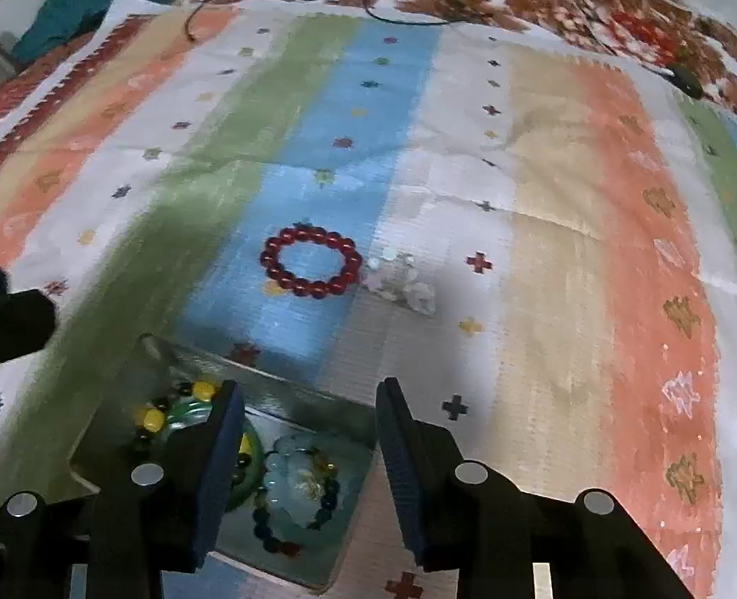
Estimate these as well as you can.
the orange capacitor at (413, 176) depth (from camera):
Not in frame.
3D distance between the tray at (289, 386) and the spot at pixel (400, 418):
12.0 cm.
